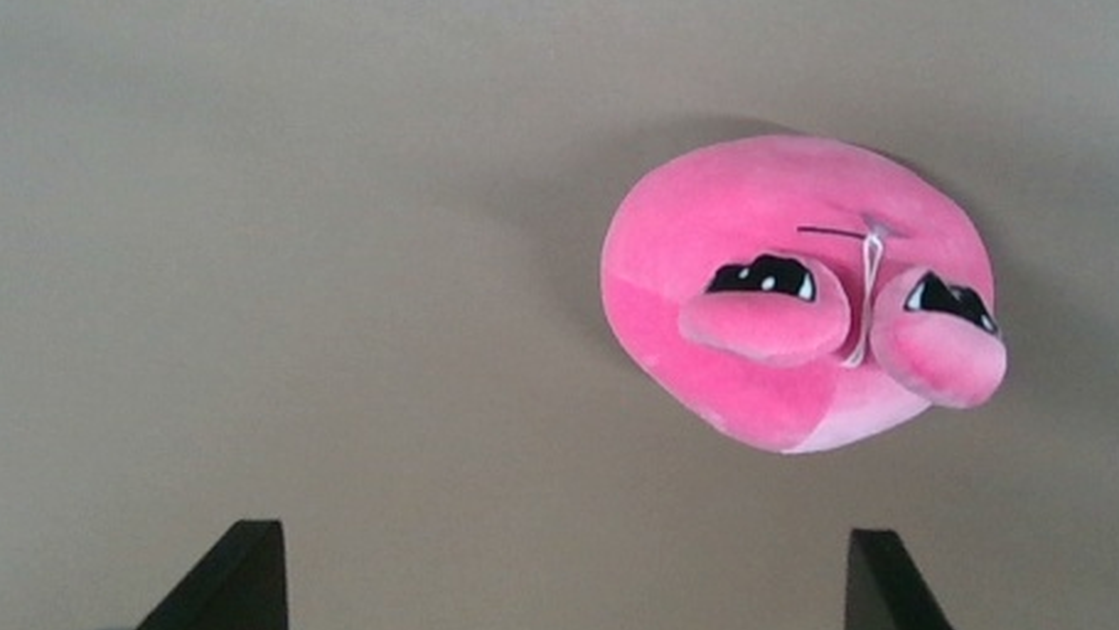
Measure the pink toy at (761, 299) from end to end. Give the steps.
Physical size ≈ 17.6 cm
Edges: (617, 335), (982, 244)
Apparent size = sqrt((982 - 617)^2 + (335 - 244)^2) = 376 px
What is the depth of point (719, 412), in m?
0.43
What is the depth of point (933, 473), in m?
0.54
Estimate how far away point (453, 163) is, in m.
0.53
